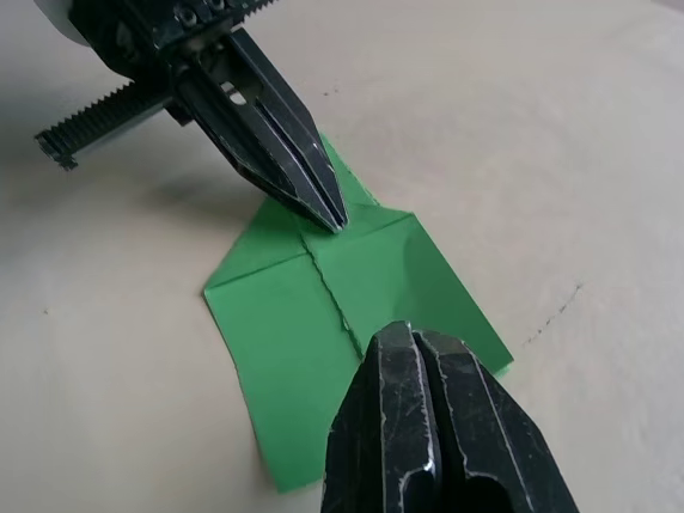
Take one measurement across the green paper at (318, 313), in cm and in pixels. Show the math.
Actual size: about 7.6 cm
Edge pixels: (234, 363), (434, 245)
Size in the image = sqrt((434 - 234)^2 + (363 - 245)^2) = 232 px
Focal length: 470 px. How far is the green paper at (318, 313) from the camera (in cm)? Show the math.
Distance = focal length * actual size / size in the image = 470 * 7.6 / 232 = 15.4 cm
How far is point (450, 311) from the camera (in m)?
0.147
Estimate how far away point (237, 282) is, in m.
0.157
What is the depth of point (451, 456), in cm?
6.0
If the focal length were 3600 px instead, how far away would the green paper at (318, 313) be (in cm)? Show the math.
Distance = focal length * actual size / size in the image = 3600 * 7.6 / 232 = 117.9 cm
